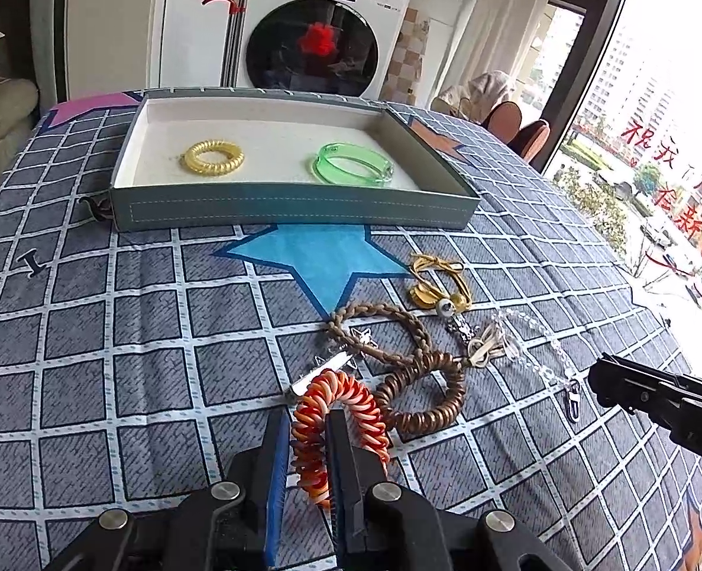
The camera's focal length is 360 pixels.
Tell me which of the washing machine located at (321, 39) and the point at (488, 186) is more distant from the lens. washing machine located at (321, 39)
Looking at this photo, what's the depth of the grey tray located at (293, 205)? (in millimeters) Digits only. 245
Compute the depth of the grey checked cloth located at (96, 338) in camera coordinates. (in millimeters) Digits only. 153
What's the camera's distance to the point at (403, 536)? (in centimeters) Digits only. 6.0
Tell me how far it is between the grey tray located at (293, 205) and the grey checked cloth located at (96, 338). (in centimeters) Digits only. 15.2
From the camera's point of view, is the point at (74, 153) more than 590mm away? no
